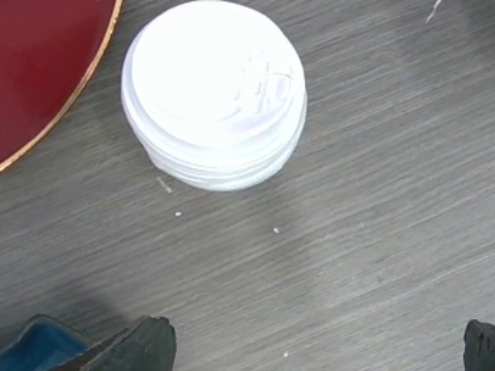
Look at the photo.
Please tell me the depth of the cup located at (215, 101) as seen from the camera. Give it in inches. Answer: 10.6 in.
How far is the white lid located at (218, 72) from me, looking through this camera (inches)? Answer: 10.7 in.
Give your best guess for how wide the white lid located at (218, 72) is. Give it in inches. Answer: 3.0 in.
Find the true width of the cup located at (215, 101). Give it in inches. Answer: 3.4 in.
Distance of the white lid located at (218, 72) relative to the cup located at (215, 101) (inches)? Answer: 0.6 in.
